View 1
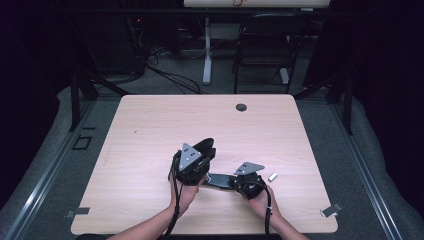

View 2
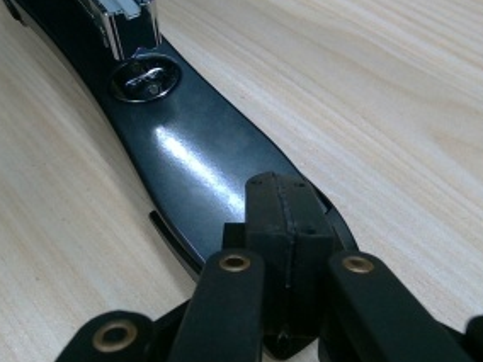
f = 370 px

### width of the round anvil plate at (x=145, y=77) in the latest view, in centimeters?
Looks like 2.5 centimeters.

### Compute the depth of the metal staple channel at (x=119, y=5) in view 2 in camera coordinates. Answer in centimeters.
About 12.1 centimeters.

